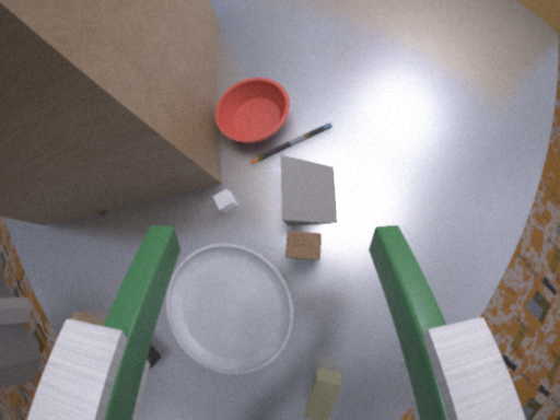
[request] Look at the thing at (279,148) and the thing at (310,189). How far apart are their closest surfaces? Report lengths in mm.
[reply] 23 mm
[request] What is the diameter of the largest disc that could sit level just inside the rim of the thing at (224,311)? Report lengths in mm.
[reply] 147 mm
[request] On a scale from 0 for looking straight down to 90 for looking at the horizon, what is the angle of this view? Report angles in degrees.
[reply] 14°
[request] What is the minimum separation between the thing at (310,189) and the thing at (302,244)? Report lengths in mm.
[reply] 14 mm
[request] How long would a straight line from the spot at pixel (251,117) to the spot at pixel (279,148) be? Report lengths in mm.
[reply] 61 mm
